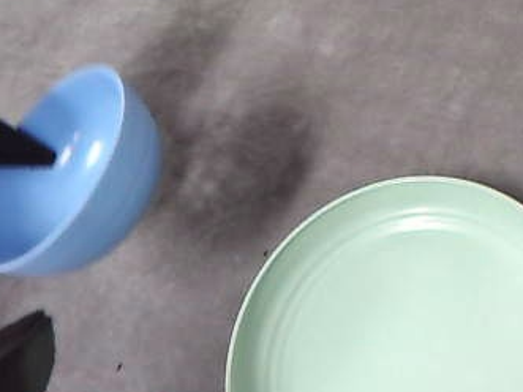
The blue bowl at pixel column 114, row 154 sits 10.6 inches from the gripper's fingertips.
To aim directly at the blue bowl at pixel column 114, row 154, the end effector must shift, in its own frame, down.
